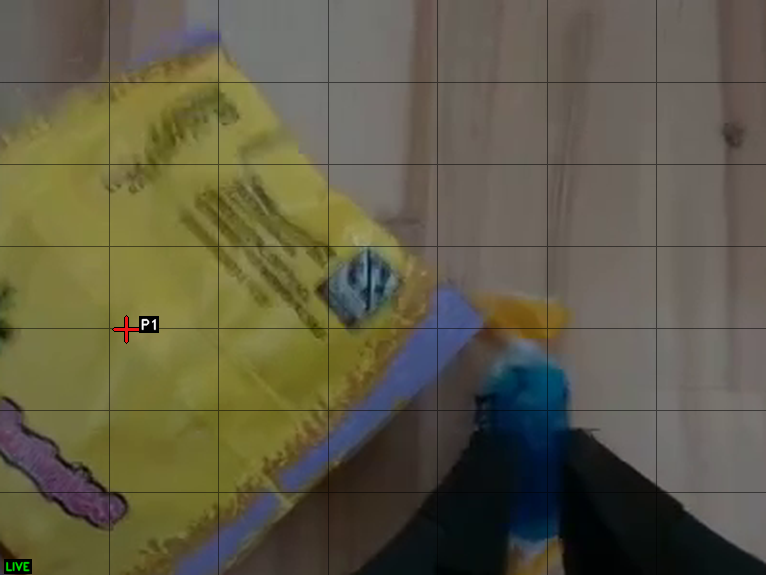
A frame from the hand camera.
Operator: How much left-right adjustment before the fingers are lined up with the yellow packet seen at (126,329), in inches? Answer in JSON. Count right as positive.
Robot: {"right_in": -2.4}
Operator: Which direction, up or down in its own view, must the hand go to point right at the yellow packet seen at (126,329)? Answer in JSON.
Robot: {"answer": "up"}
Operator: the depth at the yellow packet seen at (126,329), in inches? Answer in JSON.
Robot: {"answer_in": 3.7}
